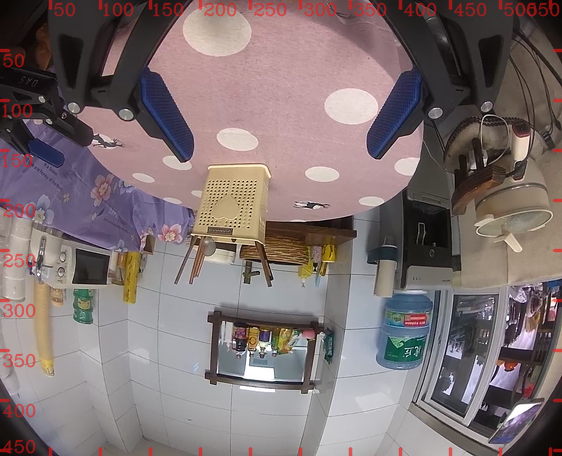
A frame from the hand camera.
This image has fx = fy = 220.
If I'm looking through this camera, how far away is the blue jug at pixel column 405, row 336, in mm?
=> 773 mm
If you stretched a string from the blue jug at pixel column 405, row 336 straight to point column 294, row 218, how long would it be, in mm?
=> 762 mm
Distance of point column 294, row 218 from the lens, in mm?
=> 799 mm
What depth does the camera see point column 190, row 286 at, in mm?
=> 1379 mm
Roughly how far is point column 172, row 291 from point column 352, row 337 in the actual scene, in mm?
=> 1225 mm
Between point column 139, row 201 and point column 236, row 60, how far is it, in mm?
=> 1084 mm
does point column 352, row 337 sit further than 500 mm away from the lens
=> Yes
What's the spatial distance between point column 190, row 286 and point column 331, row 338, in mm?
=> 996 mm
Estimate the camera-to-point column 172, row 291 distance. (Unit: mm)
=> 1359 mm
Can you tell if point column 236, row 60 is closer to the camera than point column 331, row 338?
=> Yes
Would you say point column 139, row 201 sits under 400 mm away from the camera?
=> No
